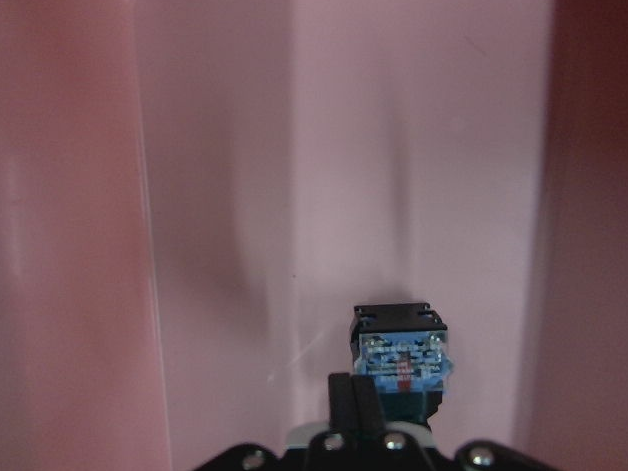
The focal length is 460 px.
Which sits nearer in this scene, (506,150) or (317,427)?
(317,427)

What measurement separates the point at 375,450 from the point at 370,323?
0.206 ft

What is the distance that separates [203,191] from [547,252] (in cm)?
14.0

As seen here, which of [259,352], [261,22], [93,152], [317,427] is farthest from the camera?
[259,352]

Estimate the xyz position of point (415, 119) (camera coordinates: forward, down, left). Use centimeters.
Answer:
(17.6, -4.4, -3.8)

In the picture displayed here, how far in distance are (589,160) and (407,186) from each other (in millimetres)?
71

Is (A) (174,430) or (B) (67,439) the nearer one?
(B) (67,439)

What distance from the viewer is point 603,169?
180 millimetres

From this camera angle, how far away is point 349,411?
13.2cm

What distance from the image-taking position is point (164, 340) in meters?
0.197

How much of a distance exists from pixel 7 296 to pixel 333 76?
0.412 ft

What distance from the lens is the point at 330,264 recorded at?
190 millimetres

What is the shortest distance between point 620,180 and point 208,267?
6.59 inches

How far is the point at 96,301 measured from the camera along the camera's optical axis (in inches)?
5.85

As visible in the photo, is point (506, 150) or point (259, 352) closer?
point (506, 150)

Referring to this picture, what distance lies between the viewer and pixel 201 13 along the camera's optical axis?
168 mm

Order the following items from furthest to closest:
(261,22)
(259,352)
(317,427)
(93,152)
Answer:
(259,352)
(261,22)
(93,152)
(317,427)

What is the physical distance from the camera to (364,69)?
0.565ft

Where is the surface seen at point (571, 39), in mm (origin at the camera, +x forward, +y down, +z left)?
(169, -72, -94)

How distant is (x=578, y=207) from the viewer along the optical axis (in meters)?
0.184

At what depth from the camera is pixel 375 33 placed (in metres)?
0.169

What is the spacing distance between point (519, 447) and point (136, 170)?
204 mm

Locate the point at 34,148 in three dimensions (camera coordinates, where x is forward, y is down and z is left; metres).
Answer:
(0.117, -0.022, 0.070)
